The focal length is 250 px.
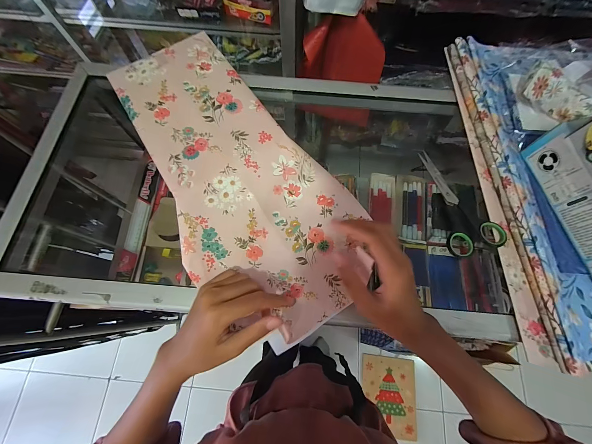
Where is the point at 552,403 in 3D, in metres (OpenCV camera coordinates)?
(1.165, 0.823, 1.135)

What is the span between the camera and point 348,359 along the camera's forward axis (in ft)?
4.007

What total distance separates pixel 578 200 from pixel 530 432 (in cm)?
27.0

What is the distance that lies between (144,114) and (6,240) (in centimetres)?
25.2

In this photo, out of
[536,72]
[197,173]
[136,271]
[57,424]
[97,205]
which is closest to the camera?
[197,173]

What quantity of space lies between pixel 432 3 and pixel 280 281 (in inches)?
35.65

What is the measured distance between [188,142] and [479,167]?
399 millimetres

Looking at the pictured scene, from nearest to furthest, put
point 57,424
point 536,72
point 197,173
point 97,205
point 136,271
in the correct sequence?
1. point 197,173
2. point 536,72
3. point 136,271
4. point 97,205
5. point 57,424

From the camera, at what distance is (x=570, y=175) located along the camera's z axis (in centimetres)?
30.8

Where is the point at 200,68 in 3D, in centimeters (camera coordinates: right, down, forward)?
(-12.6, -20.1, 32.8)

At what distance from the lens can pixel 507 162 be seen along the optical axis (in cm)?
34.5

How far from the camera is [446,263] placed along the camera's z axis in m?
0.524

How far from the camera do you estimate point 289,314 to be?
0.971 ft

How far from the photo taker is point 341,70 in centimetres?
85.1

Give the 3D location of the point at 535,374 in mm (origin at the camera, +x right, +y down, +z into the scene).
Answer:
(1124, 715, 1176)

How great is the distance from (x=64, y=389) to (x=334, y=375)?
1.288m

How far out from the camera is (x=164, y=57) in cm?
33.3

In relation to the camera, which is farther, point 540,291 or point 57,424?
point 57,424

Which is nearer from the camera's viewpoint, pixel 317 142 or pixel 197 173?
pixel 197 173

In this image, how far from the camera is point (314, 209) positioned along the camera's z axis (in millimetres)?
304

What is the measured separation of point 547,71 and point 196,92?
0.489 metres

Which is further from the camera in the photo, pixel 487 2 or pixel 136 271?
pixel 487 2

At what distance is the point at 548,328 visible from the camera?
0.289 metres
